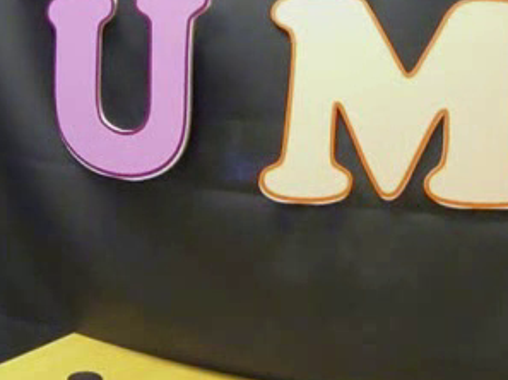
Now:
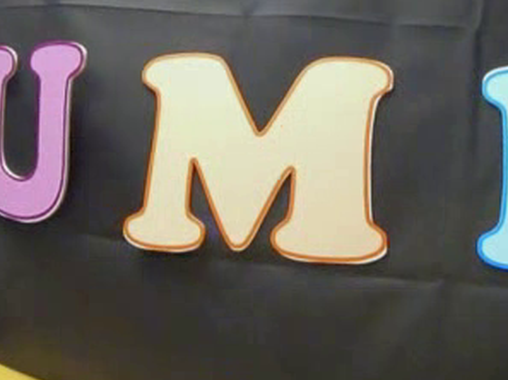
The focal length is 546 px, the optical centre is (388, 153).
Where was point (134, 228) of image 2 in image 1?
[271, 180]
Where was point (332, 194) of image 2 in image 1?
[487, 137]
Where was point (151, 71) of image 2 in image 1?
[281, 9]
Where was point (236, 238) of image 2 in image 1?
[387, 186]
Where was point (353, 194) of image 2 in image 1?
out of view
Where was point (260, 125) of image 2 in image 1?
[408, 66]
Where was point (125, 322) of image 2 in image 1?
[255, 282]
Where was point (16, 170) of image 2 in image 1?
[119, 122]
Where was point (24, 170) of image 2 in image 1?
[131, 122]
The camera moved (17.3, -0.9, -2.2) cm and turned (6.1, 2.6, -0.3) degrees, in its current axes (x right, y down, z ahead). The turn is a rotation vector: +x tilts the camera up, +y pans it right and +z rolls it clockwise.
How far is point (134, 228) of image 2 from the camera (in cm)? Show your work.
In image 1: (271, 180)
Lens distortion: too large to triangulate
Depth by eye ~ 71.7 cm
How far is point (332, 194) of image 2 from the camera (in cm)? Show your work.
In image 1: (487, 137)
Lens distortion: too large to triangulate
Depth by eye ~ 73.1 cm
